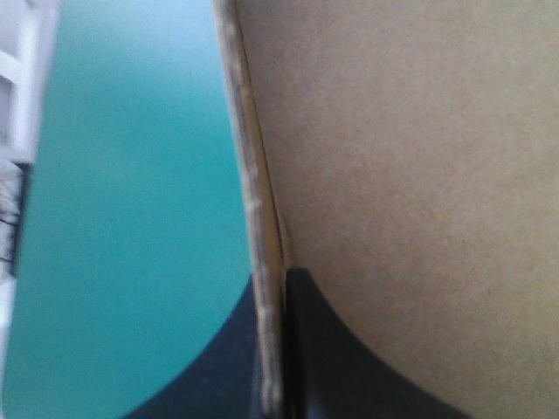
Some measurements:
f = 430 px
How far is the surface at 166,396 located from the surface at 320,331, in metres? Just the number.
0.032

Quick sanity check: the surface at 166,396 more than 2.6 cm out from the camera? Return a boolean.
True

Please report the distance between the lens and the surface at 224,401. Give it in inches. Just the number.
2.4

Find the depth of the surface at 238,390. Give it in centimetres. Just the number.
6.5

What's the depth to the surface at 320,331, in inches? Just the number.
3.3

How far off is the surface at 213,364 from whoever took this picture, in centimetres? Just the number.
7.4

